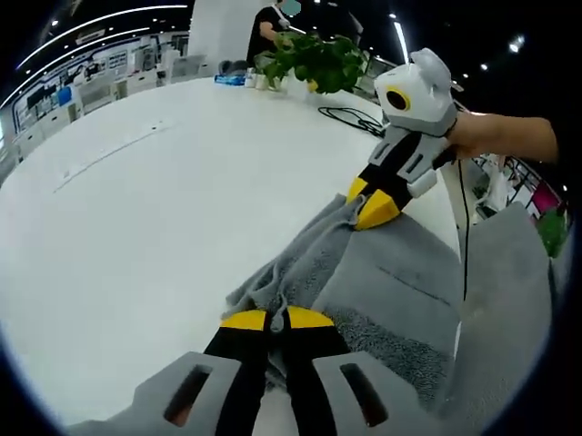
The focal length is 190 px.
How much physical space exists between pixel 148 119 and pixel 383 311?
1.760 feet

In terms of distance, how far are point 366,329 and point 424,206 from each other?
0.298m

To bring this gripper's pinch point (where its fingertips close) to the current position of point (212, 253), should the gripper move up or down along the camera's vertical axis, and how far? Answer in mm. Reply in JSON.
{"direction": "up", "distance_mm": 23}

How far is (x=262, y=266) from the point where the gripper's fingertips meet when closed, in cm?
3.7

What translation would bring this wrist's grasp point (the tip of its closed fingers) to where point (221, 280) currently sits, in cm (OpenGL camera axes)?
(-4.6, 0.5, -1.5)

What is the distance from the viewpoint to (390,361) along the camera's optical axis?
0.088 meters

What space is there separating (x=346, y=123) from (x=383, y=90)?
0.418 meters

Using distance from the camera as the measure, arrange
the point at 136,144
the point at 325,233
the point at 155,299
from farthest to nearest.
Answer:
the point at 136,144 > the point at 325,233 > the point at 155,299

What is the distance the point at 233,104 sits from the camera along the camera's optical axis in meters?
0.433

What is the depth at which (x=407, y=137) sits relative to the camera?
0.543 ft

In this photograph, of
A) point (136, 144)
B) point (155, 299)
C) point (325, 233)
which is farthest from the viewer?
point (136, 144)

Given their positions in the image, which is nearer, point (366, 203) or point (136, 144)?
point (366, 203)

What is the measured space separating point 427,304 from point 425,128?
0.168 metres

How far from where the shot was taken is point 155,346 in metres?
0.091

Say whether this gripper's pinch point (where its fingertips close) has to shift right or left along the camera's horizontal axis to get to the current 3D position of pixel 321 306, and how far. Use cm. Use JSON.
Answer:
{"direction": "right", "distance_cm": 2.7}

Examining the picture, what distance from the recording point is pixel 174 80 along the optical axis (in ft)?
5.478

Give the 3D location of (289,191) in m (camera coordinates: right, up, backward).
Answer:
(0.006, 0.036, -0.227)

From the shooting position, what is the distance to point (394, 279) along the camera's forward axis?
0.144 meters

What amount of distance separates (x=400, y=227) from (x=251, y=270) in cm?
16.6

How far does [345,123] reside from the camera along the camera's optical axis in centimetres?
50.2

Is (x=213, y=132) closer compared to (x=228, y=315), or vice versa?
(x=228, y=315)

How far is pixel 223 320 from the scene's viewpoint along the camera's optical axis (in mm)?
117

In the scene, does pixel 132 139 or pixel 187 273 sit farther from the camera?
pixel 132 139

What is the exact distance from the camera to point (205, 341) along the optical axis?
105 mm

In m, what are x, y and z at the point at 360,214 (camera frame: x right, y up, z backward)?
(0.073, 0.006, -0.175)

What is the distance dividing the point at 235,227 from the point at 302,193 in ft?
0.309

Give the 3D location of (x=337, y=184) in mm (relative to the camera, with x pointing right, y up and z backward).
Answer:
(75, 51, -261)
